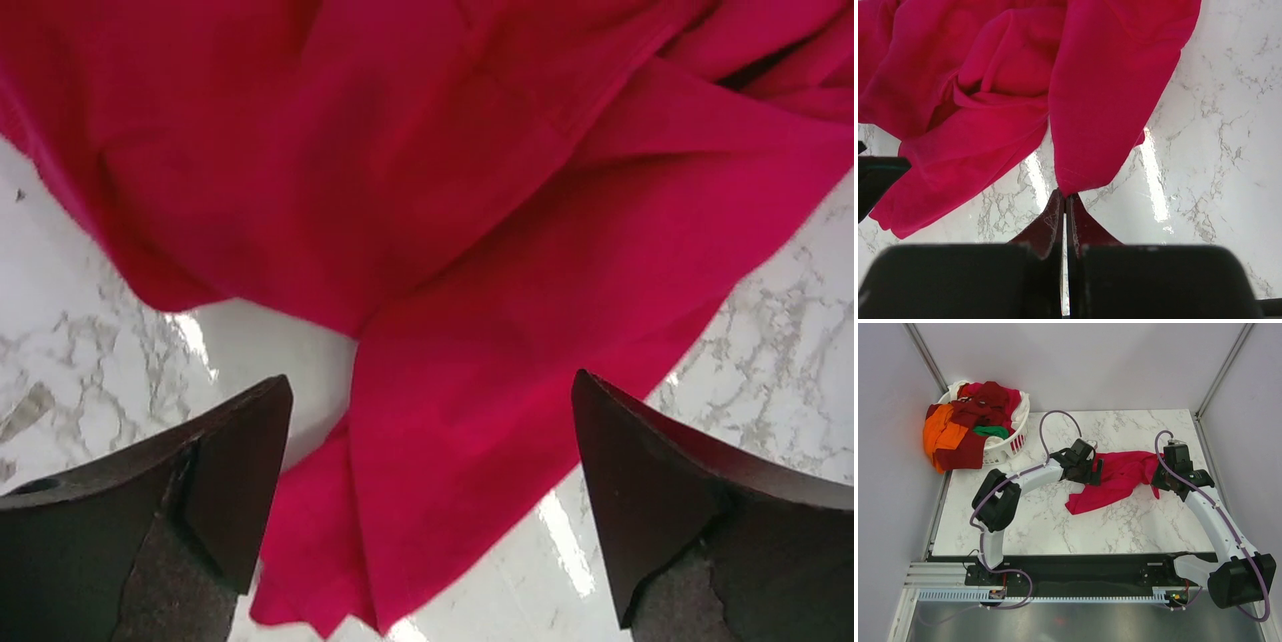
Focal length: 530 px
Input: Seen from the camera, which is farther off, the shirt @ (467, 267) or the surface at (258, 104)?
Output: The shirt @ (467, 267)
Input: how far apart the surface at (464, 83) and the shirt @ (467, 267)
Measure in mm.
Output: 59 mm
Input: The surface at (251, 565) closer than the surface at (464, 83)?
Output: Yes
